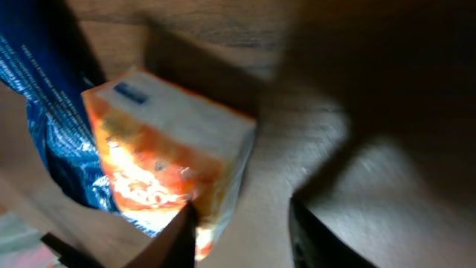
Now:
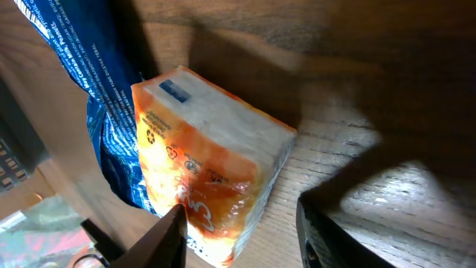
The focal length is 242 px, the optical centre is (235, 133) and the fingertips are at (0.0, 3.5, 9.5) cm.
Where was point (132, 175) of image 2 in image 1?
[85, 176]
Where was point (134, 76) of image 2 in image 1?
[74, 76]
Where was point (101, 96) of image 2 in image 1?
[39, 98]
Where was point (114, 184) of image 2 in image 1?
[67, 189]
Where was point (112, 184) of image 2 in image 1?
[65, 189]
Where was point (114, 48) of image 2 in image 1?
[48, 48]
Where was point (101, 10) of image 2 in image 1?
[30, 10]
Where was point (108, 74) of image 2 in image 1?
[45, 75]
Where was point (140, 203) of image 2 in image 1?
[96, 204]
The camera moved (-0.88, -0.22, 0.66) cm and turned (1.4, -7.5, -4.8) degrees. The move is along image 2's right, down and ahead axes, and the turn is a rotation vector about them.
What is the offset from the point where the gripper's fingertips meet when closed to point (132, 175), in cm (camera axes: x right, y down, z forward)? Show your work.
In image 1: (85, 176)
Lens distortion: small
Without the rotation = (85, 176) rotated by (-1.4, 7.5, 4.8) degrees = (122, 168)
Parallax in x = 122 − 132 = -10 px
Pixels from centre = 122 − 235 = -113 px
Depth = (focal length × move right − pixels from centre × move ahead) / parallax = (242 × (-0.88) − (-113) × 0.66) / (-10) = (-212.96 − (-74.58)) / (-10) = -138.38 / (-10) = 13.8 cm
Right of the camera = (x − centre x) × depth / focal length = (132 − 235) × 13.8 / 242 = -5.9 cm
Down from the camera = (y − centre y) × depth / focal length = (175 − 133) × 13.8 / 242 = 2.4 cm
From the fingertips = (right, down, depth) − fingertips = (-5.9, 2.4, 13.8) − (0.0, 3.5, 9.5) = (-5.9, -1.1, 4.3) cm
Between the fingers? no
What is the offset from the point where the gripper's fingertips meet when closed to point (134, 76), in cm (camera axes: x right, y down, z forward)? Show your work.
In image 1: (74, 76)
Lens distortion: small
Without the rotation = (74, 76) rotated by (-1.4, 7.5, 4.8) degrees = (122, 75)
Parallax in x = 122 − 134 = -12 px
Pixels from centre = 122 − 235 = -113 px
Depth = (focal length × move right − pixels from centre × move ahead) / parallax = (242 × (-0.88) − (-113) × 0.66) / (-12) = (-212.96 − (-74.58)) / (-12) = -138.38 / (-12) = 11.5 cm
Right of the camera = (x − centre x) × depth / focal length = (134 − 235) × 11.5 / 242 = -4.8 cm
Down from the camera = (y − centre y) × depth / focal length = (76 − 133) × 11.5 / 242 = -2.7 cm
From the fingertips = (right, down, depth) − fingertips = (-4.8, -2.7, 11.5) − (0.0, 3.5, 9.5) = (-4.8, -6.2, 2.0) cm
Between the fingers? no
